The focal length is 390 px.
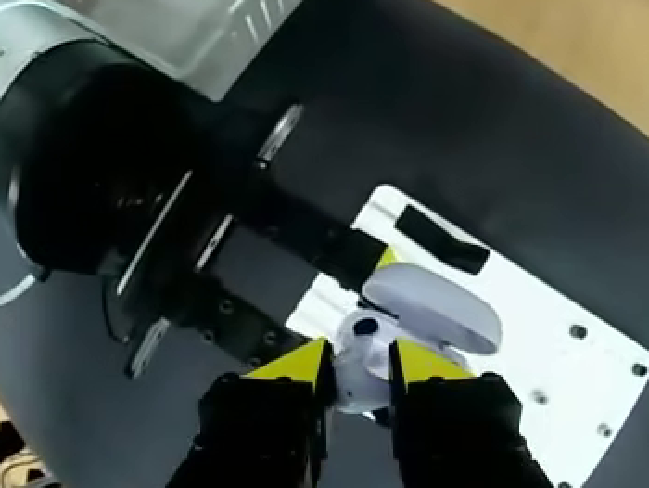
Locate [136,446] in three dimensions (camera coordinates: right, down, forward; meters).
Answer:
(-0.181, 0.192, 0.304)

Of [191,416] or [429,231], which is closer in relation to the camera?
[429,231]

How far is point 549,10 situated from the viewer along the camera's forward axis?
3.457 feet

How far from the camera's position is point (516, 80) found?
0.982 feet

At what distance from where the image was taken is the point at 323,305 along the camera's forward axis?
294mm

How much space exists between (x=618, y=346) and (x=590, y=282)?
63mm

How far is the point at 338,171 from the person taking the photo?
31.1 centimetres

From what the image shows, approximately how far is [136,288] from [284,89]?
24.7cm

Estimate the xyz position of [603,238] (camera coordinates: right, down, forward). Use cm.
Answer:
(23.3, 0.1, 27.1)

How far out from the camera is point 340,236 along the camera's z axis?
0.145 metres

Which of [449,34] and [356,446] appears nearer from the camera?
[356,446]

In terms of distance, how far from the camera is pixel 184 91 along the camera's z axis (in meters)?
0.338

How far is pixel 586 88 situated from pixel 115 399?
4.678ft

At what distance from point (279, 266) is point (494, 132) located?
0.208 metres

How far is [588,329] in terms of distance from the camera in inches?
10.28

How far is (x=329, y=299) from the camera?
0.963ft

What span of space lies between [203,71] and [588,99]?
1.127 ft

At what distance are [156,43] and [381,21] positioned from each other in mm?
245

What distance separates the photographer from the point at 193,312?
0.140m

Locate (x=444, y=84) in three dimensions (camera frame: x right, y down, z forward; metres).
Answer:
(0.101, -0.137, 0.308)

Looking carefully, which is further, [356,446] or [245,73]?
[245,73]
